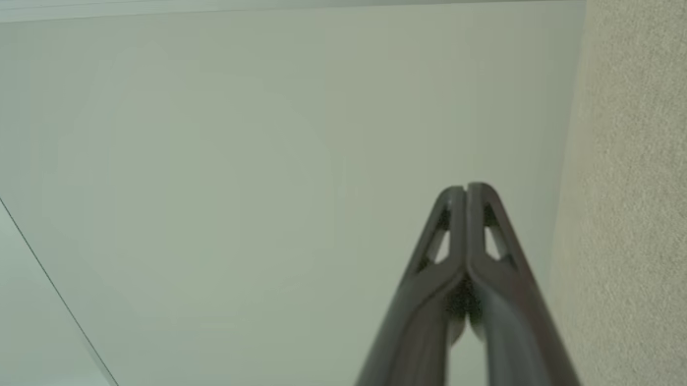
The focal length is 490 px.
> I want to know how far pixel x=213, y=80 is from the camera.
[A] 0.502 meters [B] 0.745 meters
[B] 0.745 meters
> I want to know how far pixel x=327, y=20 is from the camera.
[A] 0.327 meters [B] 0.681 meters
[B] 0.681 meters
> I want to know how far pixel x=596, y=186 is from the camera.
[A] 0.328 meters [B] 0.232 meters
[A] 0.328 meters
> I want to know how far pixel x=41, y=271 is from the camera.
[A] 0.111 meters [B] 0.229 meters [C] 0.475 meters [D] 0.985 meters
[D] 0.985 meters
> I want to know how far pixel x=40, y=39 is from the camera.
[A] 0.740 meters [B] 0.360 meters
[A] 0.740 meters
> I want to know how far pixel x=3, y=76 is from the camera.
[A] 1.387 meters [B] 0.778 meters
[B] 0.778 meters
